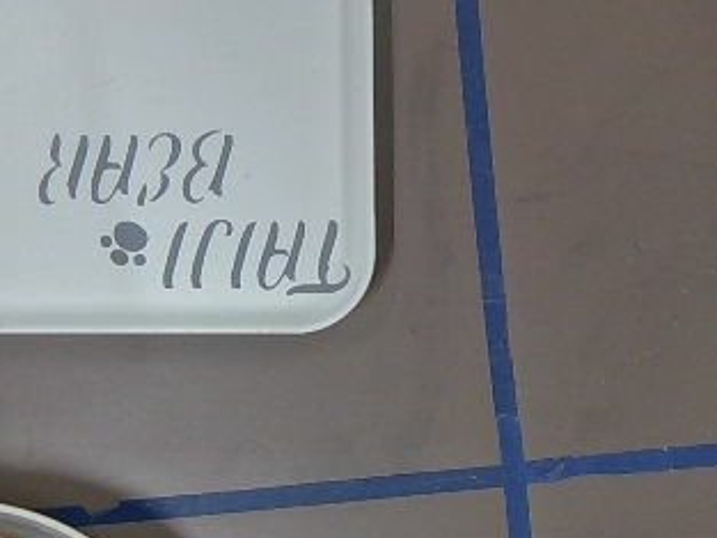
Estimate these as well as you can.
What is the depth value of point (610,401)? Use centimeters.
45.4 cm, roughly.
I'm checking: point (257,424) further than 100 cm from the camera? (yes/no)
No.
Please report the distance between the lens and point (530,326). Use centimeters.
45.7 cm.
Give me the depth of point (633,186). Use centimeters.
About 44.8 cm from the camera.
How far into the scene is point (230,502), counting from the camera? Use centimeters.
About 47.9 cm from the camera.
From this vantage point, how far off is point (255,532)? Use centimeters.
Roughly 47.8 cm from the viewpoint.
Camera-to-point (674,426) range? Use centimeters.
45.1 cm from the camera.
